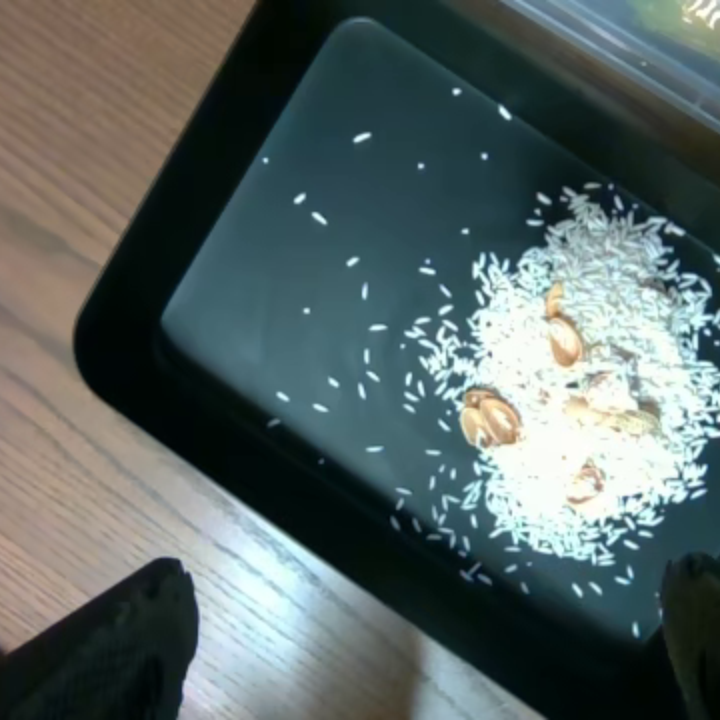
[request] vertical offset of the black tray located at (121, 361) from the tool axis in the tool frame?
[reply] Down: 44 millimetres
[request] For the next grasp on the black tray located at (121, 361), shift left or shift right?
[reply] Left
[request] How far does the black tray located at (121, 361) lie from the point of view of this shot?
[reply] 265 millimetres
